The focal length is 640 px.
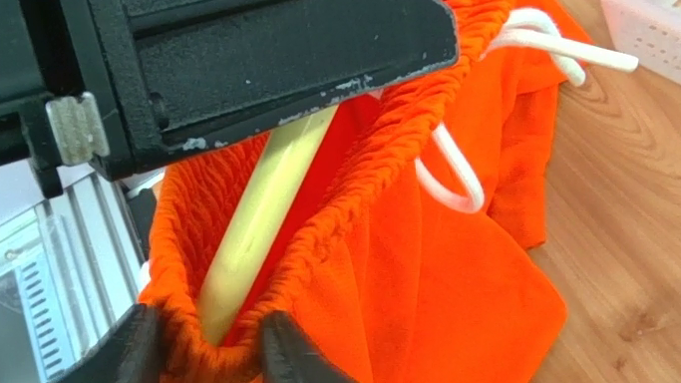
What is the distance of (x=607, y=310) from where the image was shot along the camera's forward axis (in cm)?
49.3

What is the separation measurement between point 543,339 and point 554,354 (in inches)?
1.35

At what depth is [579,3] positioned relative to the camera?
0.621 metres

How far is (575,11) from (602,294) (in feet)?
0.846

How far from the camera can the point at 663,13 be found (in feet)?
1.564

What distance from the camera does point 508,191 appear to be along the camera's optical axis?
1.636 feet

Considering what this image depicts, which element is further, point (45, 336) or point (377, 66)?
point (45, 336)

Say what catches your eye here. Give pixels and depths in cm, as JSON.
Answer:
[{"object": "gathered waistband", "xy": [209, 376], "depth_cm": 12.8}]

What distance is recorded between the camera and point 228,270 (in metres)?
0.139

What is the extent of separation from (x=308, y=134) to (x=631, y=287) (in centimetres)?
42.1

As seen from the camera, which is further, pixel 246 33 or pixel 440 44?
pixel 440 44

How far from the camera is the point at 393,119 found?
0.527 feet

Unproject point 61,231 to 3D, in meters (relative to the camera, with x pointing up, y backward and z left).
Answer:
(-0.040, -0.620, 0.286)

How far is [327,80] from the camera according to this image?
0.133 meters

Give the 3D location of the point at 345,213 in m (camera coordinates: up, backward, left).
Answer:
(-0.005, -0.149, 0.000)

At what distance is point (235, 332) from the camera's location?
137 millimetres

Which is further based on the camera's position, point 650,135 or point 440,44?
point 650,135

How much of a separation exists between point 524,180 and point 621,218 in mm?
83
